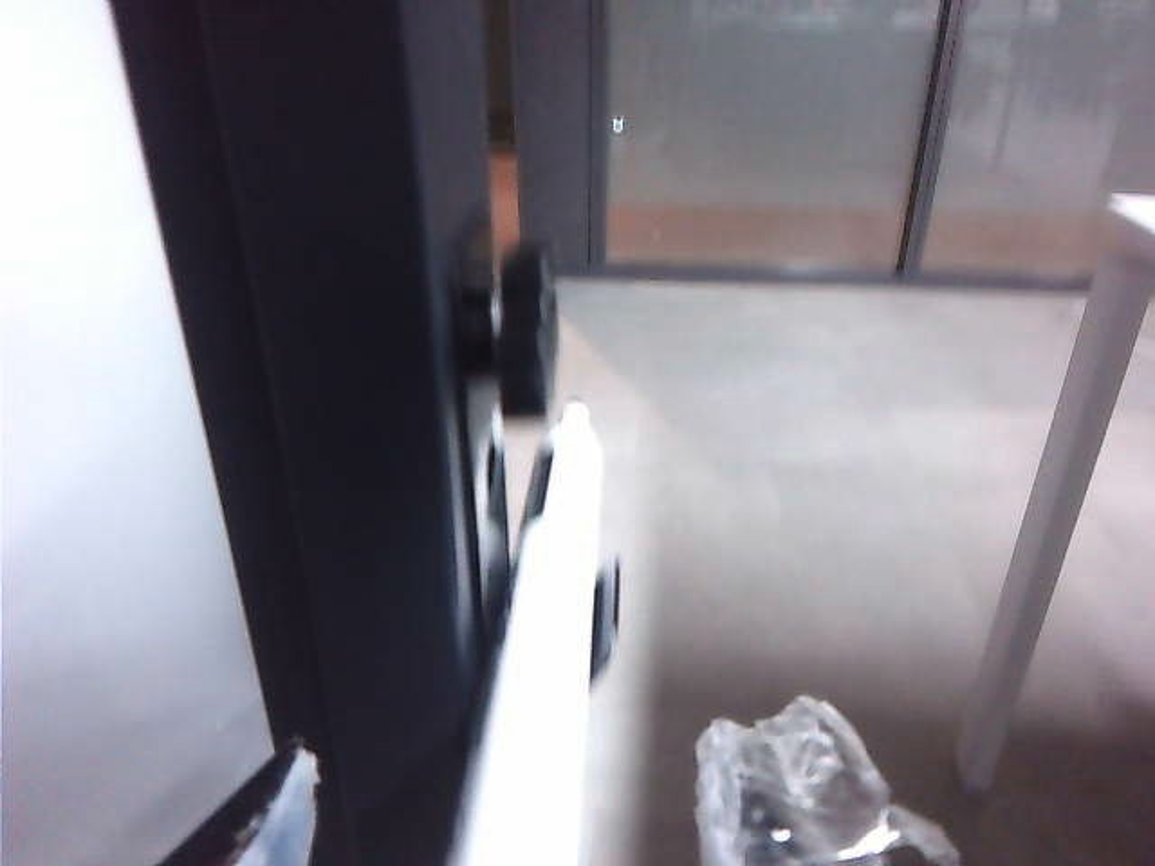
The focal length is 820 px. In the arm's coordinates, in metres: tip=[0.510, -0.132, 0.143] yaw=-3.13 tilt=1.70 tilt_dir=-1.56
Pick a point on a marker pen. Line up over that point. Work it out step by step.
Marker pen: pixel (551, 616)
Where the gripper would land: (513, 805)
Offset right in the picture ≈ 0.002 m
Offset up in the picture ≈ 0.032 m
Picture right, in the arm's axes = (cos(yaw), sin(yaw)) = (cos(-3.13), sin(-3.13)) = (-1.000, -0.012)
Picture up, in the arm's axes = (-sin(yaw), cos(yaw)) = (0.012, -1.000)
Move = offset right · picture right + offset up · picture up = 0.002 · (-1.000, -0.012) + 0.032 · (0.012, -1.000) = (-0.002, -0.032) m
New position = tip + move = (0.510, -0.132) + (-0.002, -0.032) = (0.508, -0.164) m
Distance to move = √((-0.002)² + (-0.032)²) = 0.032 m
Lined up to begin with (within 0.02 m)? 0.032 ≥ 0.02, so no
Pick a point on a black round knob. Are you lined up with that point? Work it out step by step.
Black round knob: pixel (526, 334)
Where the gripper would land: (513, 805)
Offset right in the picture ≈ 0.000 m
Offset up in the picture ≈ 0.025 m
Picture right, in the arm's axes = (cos(yaw), sin(yaw)) = (cos(-3.13), sin(-3.13)) = (-1.000, -0.012)
Picture up, in the arm's axes = (-sin(yaw), cos(yaw)) = (0.012, -1.000)
Move = offset right · picture right + offset up · picture up = 0.000 · (-1.000, -0.012) + 0.025 · (0.012, -1.000) = (0.000, -0.025) m
New position = tip + move = (0.510, -0.132) + (0.000, -0.025) = (0.510, -0.157) m
Distance to move = √(0.000² + (-0.025)²) = 0.025 m
Lined up (within 0.02 m)? 0.025 ≥ 0.02, so no
